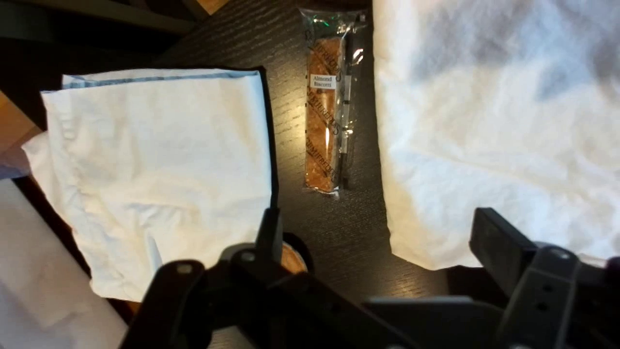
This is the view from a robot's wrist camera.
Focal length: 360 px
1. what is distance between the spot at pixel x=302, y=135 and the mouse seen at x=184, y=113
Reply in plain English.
This photo doesn't show any mouse.
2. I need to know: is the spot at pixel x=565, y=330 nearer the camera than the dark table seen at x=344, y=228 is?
Yes.
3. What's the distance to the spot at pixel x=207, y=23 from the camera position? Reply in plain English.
Relative to the camera, the spot at pixel x=207, y=23 sits at a depth of 0.313m.
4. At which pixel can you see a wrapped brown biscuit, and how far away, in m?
x=322, y=116, 0.295m
